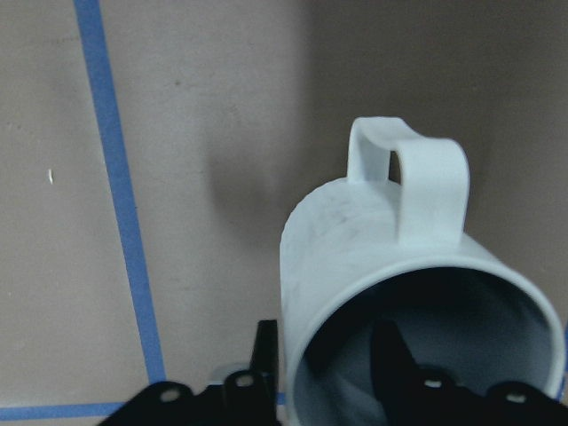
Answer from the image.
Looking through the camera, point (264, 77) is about 178 mm away.
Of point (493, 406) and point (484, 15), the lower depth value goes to point (493, 406).
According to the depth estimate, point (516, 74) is 184 mm from the camera.
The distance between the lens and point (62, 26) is 167 mm.
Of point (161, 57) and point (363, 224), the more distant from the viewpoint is point (161, 57).
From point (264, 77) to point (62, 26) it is 84 mm.
